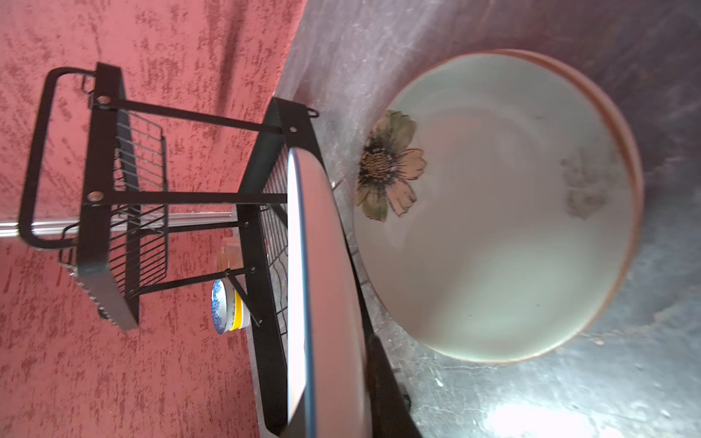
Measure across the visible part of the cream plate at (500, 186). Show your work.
Real span ≈ 18.1 cm
Opposite edges: (467, 359), (527, 52)
Span in the image = √((527 - 467)² + (359 - 52)²) = 313 px
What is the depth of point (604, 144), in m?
0.115
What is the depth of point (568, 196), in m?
0.132
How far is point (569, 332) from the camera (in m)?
0.126
